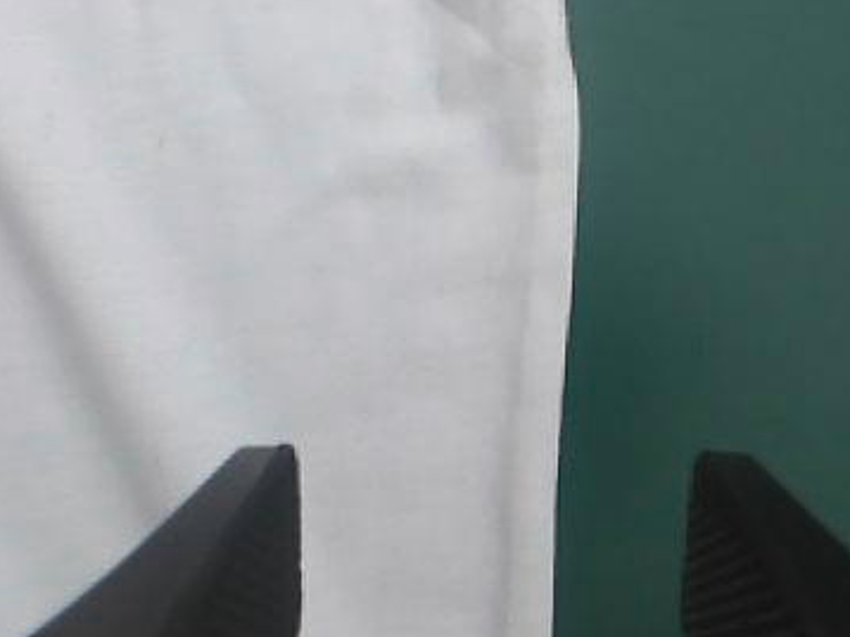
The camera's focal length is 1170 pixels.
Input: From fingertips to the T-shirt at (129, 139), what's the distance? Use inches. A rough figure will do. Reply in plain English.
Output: 6 inches.
